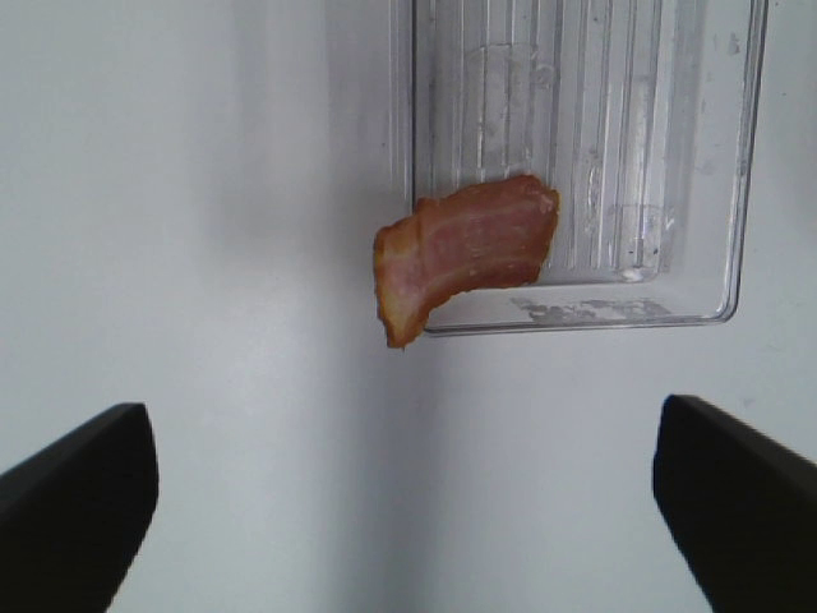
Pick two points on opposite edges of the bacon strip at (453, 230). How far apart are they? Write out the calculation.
True size: about 4.7 cm
Opposite edges: (438, 198), (482, 289)
Size in the image = sqrt((482 - 438)^2 + (289 - 198)^2) = 101 px
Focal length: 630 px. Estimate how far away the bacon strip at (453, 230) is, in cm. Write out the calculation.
Depth = focal length * true size / size in the image = 630 * 4.7 / 101 = 29.3 cm
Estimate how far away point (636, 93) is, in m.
0.28
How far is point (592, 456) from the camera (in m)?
0.31
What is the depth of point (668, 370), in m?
0.31
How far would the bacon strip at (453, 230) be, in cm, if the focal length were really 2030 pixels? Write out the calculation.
Depth = focal length * true size / size in the image = 2030 * 4.7 / 101 = 94.5 cm
